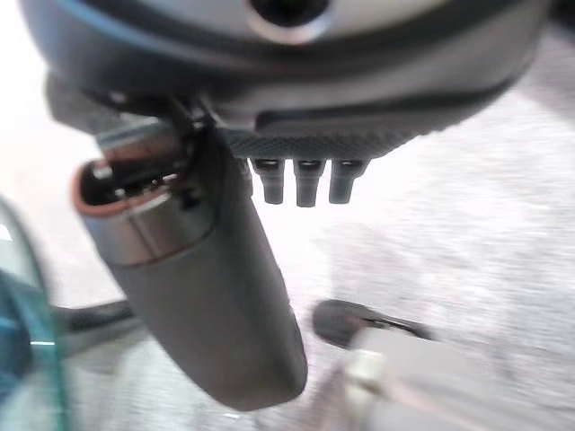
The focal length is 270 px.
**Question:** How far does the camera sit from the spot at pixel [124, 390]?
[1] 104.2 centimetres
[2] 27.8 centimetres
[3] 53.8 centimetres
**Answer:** [3] 53.8 centimetres

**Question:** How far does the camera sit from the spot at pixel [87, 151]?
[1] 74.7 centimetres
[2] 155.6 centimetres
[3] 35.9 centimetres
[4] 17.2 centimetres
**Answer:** [1] 74.7 centimetres

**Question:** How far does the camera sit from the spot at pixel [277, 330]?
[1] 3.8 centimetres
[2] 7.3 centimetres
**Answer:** [2] 7.3 centimetres

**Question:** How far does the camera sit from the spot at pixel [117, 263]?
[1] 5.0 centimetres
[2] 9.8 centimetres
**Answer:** [1] 5.0 centimetres

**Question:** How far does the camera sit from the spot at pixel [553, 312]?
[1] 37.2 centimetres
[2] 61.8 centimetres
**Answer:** [1] 37.2 centimetres

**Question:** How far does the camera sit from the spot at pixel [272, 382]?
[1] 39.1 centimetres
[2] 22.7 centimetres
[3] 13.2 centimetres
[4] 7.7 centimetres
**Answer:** [4] 7.7 centimetres

